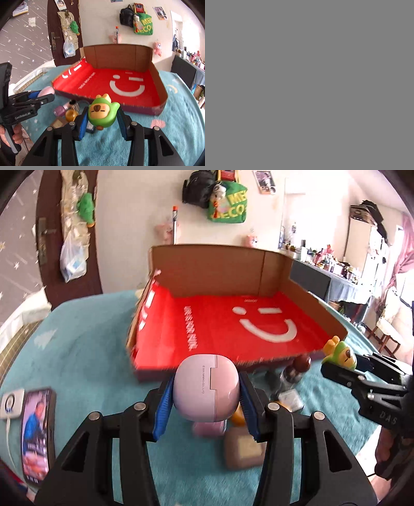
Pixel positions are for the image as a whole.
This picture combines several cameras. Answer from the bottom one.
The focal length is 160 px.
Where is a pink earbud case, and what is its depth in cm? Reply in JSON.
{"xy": [205, 388], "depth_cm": 9.9}
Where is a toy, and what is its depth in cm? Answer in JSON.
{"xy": [340, 352], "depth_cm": 12.2}
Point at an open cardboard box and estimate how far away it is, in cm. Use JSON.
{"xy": [261, 273], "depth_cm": 39.3}
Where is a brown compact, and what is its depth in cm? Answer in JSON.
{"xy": [244, 450], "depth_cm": 12.2}
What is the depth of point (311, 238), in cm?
132.1
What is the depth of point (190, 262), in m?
0.352
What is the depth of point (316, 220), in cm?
118.1
